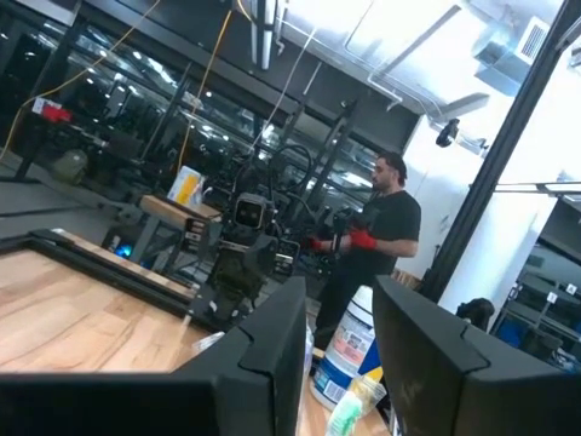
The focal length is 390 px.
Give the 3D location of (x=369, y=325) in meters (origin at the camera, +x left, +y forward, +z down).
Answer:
(-0.136, 0.665, 0.184)

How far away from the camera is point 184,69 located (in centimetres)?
477.0

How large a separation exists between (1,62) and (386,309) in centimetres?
587.4

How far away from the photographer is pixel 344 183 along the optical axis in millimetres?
5062

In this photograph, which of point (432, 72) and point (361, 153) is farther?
point (361, 153)

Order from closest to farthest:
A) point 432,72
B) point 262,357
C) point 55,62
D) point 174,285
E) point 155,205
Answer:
point 262,357 < point 174,285 < point 155,205 < point 432,72 < point 55,62

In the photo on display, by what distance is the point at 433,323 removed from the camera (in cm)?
7.4

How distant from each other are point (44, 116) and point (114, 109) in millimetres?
796

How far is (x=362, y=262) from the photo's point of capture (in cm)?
234.4

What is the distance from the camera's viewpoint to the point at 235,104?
4854 millimetres

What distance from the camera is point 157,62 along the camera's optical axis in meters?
4.735

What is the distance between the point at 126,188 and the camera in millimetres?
4925

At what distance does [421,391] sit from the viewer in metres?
0.072

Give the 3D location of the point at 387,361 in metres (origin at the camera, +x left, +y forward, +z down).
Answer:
(-0.023, 0.090, 0.034)

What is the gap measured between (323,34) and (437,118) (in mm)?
1757

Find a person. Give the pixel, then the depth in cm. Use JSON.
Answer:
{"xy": [384, 244], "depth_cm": 232.3}

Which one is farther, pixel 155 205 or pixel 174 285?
pixel 155 205

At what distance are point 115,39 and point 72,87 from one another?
30.02 inches
